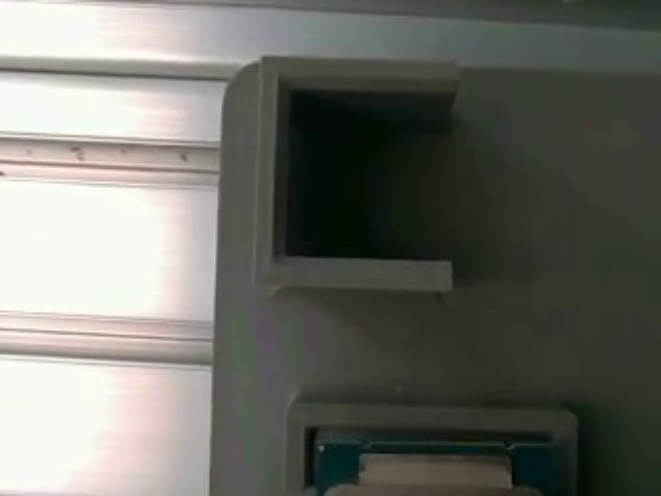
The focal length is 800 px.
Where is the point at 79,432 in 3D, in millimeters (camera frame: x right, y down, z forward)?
(-55, 41, 180)

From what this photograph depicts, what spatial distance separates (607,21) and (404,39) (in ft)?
0.149

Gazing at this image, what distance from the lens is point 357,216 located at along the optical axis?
169 millimetres

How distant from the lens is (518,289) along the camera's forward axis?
0.167 m

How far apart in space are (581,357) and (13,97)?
0.137 metres

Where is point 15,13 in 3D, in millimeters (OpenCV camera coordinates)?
(-70, -53, 183)

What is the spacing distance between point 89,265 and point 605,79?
0.120m

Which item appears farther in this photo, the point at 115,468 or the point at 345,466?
the point at 115,468

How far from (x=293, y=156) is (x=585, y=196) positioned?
0.066m

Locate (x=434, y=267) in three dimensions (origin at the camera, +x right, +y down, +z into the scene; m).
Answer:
(0.017, 0.003, 0.131)

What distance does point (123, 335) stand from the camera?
18.1 cm

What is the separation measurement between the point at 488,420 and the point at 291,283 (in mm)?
57

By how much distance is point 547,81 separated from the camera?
0.167 m

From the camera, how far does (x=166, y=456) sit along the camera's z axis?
0.585 ft

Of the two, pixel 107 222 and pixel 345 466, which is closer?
pixel 345 466

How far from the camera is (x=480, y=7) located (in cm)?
17.5

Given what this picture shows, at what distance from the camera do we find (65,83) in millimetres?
182

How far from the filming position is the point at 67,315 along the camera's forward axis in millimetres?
181

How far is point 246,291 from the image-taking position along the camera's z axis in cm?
17.1
